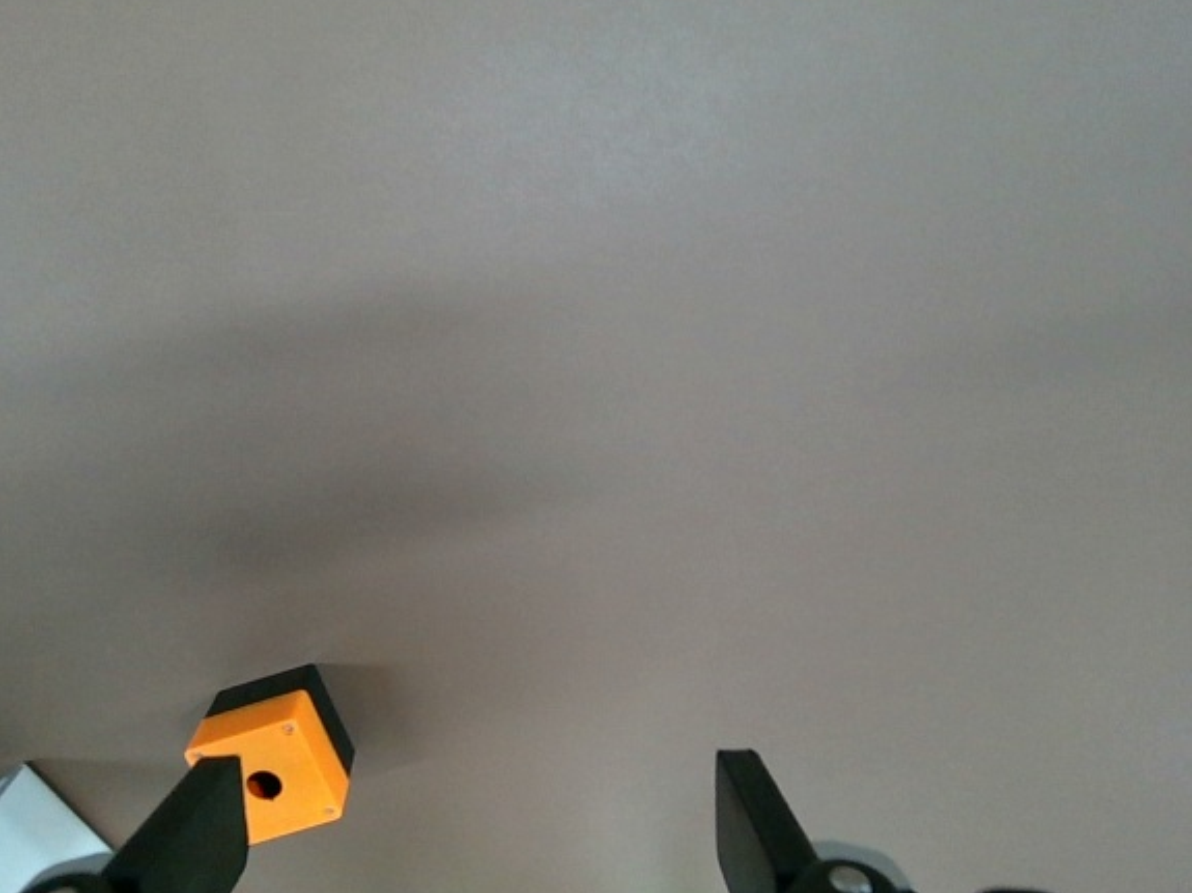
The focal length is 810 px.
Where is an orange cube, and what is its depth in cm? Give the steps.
Pixel: (274, 753)
Edge pixels: (246, 683), (295, 831)
Size in pixels = √((295 - 246)² + (831 - 683)²) = 156 px
Physical size ≈ 9.9 cm
Depth = focal length × physical size / size in pixels = 810 × 9.9 / 156 = 51.4 cm
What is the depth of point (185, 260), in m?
0.450
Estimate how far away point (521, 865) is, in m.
0.603
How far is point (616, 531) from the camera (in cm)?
51.9
